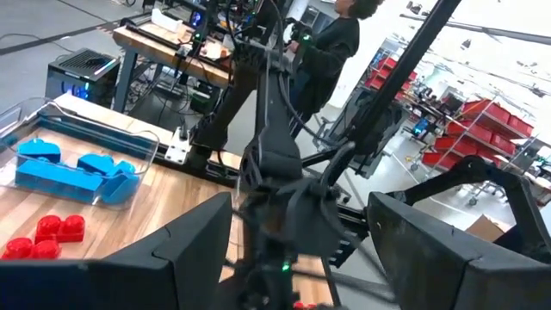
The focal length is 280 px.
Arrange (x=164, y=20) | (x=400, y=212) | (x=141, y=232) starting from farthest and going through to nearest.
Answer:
(x=164, y=20) > (x=141, y=232) > (x=400, y=212)

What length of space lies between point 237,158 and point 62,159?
1.508ft

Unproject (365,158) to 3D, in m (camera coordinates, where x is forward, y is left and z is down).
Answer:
(2.388, -0.755, 0.006)

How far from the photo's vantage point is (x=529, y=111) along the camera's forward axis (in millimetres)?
4106

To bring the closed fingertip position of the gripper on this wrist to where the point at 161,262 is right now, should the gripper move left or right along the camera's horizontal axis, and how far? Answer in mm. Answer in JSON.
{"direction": "left", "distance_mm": 34}

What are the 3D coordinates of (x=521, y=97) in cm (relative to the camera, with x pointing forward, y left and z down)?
(414.0, -366.3, -89.4)

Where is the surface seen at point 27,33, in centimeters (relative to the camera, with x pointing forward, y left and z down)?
(284.7, 256.8, -127.9)

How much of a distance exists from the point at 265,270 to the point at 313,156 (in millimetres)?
504

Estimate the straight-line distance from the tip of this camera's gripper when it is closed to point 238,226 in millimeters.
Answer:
593

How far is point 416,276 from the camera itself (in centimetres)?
7.6

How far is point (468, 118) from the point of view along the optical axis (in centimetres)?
436.1

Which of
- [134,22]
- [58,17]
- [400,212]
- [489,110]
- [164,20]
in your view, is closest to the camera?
[400,212]

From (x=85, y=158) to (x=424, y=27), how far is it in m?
0.785

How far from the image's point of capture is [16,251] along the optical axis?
38.5 cm

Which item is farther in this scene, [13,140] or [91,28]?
[91,28]

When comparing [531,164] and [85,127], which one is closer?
[85,127]

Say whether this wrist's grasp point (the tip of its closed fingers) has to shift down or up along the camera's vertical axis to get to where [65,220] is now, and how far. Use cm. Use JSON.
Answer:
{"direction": "down", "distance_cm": 8.5}

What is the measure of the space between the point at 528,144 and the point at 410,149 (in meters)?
1.643

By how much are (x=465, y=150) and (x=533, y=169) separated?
0.959 m

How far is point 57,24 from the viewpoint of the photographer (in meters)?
3.340

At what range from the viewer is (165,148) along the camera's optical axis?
2.518 feet

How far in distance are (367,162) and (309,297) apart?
199.5 centimetres

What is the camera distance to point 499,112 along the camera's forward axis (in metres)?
4.218

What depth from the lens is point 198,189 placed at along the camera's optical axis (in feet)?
2.370

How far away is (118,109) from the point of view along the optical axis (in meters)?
1.713

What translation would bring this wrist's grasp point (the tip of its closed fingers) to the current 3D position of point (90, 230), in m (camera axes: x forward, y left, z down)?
(0.385, 0.344, 0.112)
